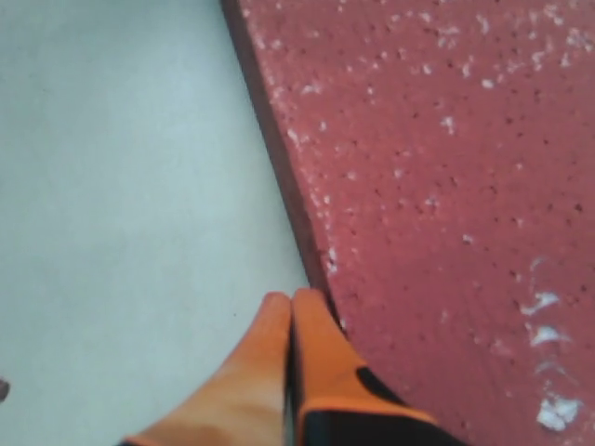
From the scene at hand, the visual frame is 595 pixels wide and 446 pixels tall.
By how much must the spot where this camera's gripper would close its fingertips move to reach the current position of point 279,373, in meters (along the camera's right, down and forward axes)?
(-0.002, -0.003, -0.042)

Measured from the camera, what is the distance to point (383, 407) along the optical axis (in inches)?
2.70

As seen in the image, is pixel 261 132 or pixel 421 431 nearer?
pixel 421 431

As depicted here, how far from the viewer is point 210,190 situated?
0.155 m

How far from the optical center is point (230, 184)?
155 millimetres

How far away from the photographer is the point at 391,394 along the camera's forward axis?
0.073 meters

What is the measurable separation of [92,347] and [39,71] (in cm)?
9.4

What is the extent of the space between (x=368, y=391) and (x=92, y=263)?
0.358ft

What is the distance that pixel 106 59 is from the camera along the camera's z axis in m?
0.158

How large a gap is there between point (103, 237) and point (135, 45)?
0.067 m

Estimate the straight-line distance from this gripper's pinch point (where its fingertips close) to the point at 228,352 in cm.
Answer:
3.9

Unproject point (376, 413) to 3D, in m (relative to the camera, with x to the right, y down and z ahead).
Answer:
(0.011, 0.030, 0.067)

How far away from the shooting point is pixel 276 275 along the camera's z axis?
152 millimetres

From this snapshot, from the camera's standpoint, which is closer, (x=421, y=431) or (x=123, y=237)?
(x=421, y=431)

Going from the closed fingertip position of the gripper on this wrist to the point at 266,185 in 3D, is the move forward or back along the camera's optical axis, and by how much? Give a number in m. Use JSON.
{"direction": "forward", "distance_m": 0.036}

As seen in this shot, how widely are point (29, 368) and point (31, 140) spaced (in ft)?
0.239

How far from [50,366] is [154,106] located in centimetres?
9.0

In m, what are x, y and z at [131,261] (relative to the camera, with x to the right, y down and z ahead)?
(-0.054, 0.019, 0.150)

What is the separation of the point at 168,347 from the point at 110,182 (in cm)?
5.8

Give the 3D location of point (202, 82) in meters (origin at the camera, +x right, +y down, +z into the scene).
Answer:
(-0.033, -0.042, 0.159)

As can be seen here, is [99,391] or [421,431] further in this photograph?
[99,391]

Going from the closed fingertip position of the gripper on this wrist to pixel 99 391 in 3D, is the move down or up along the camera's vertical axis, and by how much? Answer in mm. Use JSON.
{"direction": "down", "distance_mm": 27}

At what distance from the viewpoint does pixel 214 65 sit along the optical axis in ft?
0.526

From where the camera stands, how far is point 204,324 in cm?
14.9

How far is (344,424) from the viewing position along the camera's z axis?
0.208 ft
